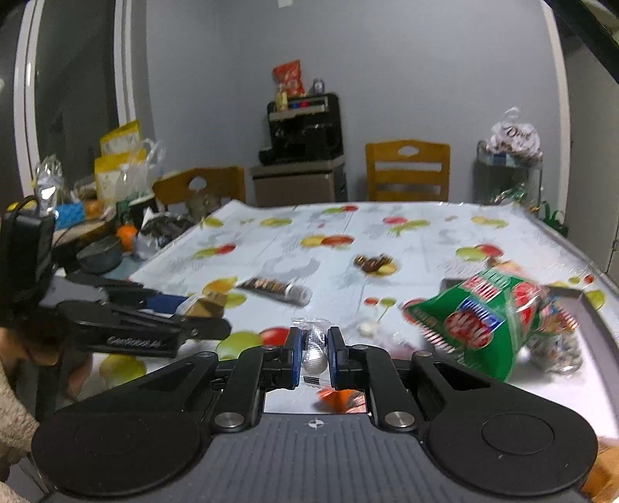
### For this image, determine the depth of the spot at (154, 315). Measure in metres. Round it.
About 0.18 metres

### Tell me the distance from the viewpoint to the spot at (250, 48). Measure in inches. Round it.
About 54 inches

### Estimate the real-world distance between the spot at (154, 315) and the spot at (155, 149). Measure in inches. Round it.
About 34 inches

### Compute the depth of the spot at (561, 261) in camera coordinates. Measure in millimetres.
About 346 millimetres

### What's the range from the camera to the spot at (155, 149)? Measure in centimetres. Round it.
About 81 centimetres

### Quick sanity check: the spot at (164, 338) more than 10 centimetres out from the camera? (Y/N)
Y

